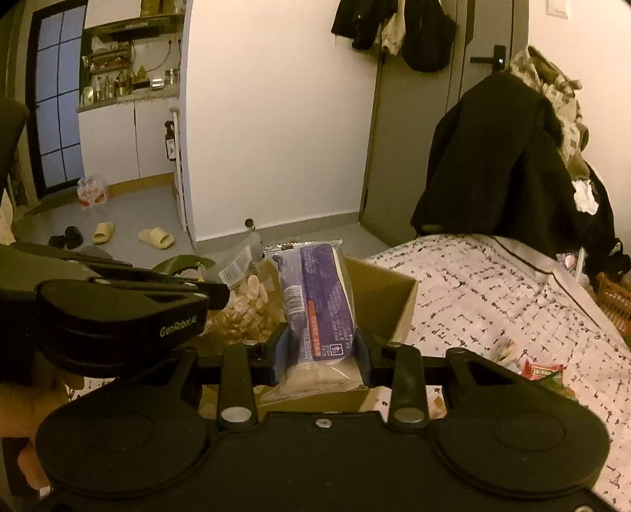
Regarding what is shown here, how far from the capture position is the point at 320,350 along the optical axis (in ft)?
0.424

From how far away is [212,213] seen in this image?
4.135ft

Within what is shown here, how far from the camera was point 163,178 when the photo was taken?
2091 millimetres

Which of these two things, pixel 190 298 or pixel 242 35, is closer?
pixel 190 298

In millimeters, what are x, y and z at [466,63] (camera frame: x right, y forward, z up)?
(563, 865, 775)

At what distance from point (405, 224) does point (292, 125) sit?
2.356 ft

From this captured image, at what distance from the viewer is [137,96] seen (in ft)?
5.505

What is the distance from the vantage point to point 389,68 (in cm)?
121.4

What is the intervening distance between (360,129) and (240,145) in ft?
2.072

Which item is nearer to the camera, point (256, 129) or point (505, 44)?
point (505, 44)

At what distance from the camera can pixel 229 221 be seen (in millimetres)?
1327

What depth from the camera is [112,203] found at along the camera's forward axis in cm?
173.1

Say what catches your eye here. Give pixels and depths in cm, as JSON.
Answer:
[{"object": "box", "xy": [379, 283], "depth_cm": 30.8}, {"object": "purple packet", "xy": [316, 303], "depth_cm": 15.1}, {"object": "patterned bed", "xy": [493, 283], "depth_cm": 42.8}]

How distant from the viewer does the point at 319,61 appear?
1125mm

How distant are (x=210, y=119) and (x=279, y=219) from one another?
610 mm

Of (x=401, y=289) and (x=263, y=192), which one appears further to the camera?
(x=263, y=192)

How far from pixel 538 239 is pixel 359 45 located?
3.841 feet

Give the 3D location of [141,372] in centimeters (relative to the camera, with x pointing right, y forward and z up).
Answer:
(-5.6, 7.3, -3.5)
